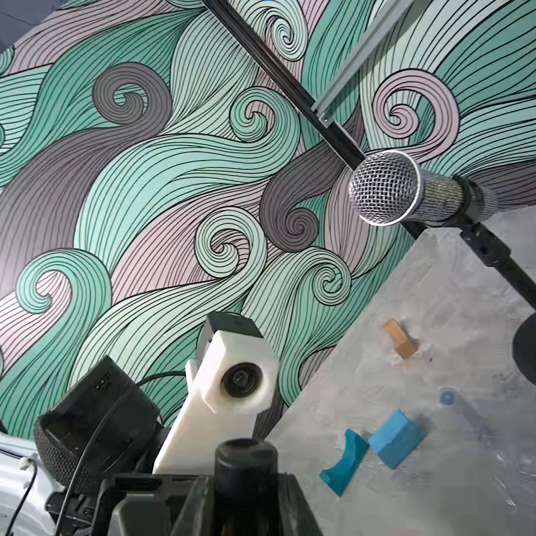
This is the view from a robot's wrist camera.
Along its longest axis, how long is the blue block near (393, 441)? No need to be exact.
2 in.
